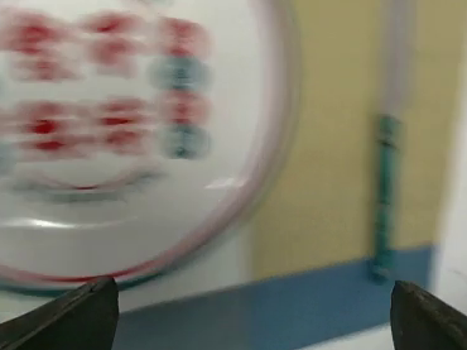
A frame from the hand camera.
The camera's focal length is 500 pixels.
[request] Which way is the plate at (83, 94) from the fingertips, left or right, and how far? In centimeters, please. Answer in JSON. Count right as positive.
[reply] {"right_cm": -8.1}
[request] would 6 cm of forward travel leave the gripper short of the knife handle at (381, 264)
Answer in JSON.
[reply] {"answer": true}
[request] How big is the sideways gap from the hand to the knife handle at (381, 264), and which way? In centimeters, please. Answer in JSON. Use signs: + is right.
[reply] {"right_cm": 8.2}
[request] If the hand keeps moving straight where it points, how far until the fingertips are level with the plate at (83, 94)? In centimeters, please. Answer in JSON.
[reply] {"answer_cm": 11.2}
